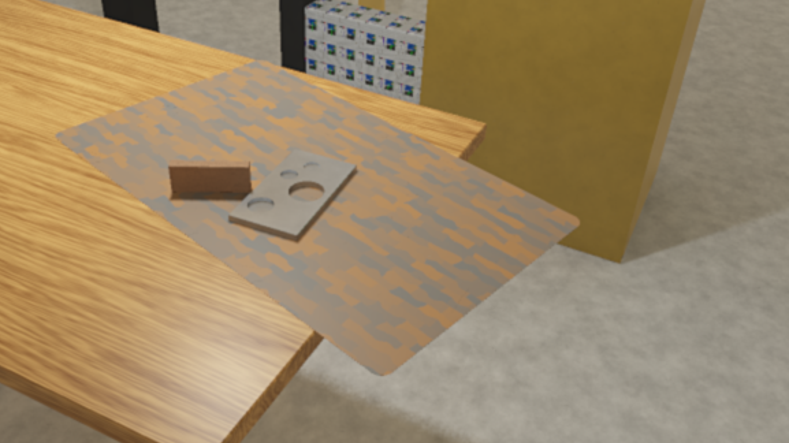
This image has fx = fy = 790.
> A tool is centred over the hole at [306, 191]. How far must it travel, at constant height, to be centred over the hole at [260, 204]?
About 6.6 cm
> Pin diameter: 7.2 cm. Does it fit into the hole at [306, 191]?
Nope
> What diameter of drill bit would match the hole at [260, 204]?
About 3.5 cm
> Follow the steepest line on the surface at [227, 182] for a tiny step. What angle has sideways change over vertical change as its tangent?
About 0°
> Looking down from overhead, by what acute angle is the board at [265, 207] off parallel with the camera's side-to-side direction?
About 68°
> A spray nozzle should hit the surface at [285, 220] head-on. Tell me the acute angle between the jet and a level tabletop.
About 90°
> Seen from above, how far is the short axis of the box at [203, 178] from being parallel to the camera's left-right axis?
About 85°
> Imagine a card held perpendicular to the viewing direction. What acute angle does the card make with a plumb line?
About 37°
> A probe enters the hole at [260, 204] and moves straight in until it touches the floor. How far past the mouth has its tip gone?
About 0.6 cm
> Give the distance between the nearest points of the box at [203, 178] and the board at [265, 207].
About 0.6 cm
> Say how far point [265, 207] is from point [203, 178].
About 9.4 cm
